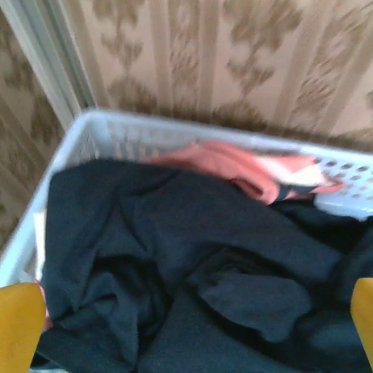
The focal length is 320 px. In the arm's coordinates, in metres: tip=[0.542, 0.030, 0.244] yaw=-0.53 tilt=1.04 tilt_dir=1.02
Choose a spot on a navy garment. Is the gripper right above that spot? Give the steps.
Navy garment: at (172, 252)
Going straight down, the gripper lands at: (190, 345)
Gap right in the picture ≈ -0.013 m
Gap up in the picture ≈ 0.064 m
Picture right, in the arm's axes = (cos(yaw), sin(yaw)) = (cos(-0.53), sin(-0.53)) = (0.863, -0.506)
Picture up, in the arm's axes = (-sin(yaw), cos(yaw)) = (0.506, 0.863)
Move = gap right × picture right + gap up × picture up = -0.013 × (0.863, -0.506) + 0.064 × (0.506, 0.863) = (0.021, 0.062) m
Target = tip + move = (0.542, 0.030) + (0.021, 0.062) = (0.563, 0.092) m
Length of the move = √(0.021² + 0.062²) = 0.065 m
Lined up (within 0.02 m)? 0.065 ≥ 0.02, so no
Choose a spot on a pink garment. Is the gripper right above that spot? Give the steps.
Pink garment: at (212, 159)
Going straight down, the gripper lands at: (190, 345)
Gap right in the picture ≈ 0.022 m
Gap up in the picture ≈ 0.156 m
Picture right, in the arm's axes = (cos(yaw), sin(yaw)) = (cos(-0.53), sin(-0.53)) = (0.863, -0.506)
Picture up, in the arm's axes = (-sin(yaw), cos(yaw)) = (0.506, 0.863)
Move = gap right × picture right + gap up × picture up = 0.022 × (0.863, -0.506) + 0.156 × (0.506, 0.863) = (0.098, 0.123) m
Target = tip + move = (0.542, 0.030) + (0.098, 0.123) = (0.640, 0.153) m
Length of the move = √(0.098² + 0.123²) = 0.157 m
Lined up (within 0.02 m)? 0.157 ≥ 0.02, so no
